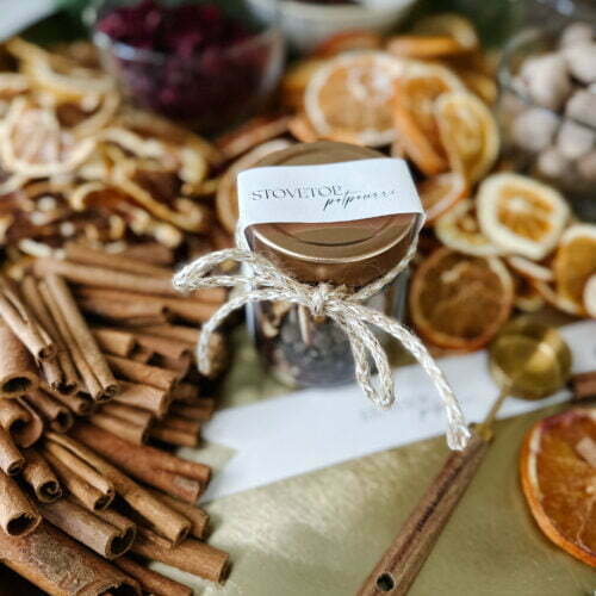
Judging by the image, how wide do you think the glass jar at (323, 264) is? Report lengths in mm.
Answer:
~55 mm.
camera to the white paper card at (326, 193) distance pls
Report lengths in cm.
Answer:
~33.6 cm.
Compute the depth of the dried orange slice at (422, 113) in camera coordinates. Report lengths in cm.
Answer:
~46.0 cm.
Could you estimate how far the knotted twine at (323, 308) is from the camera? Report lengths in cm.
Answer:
~32.4 cm.
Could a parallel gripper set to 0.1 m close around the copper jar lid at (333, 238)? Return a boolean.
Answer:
True
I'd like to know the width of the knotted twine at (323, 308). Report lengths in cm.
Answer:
~10.9 cm.
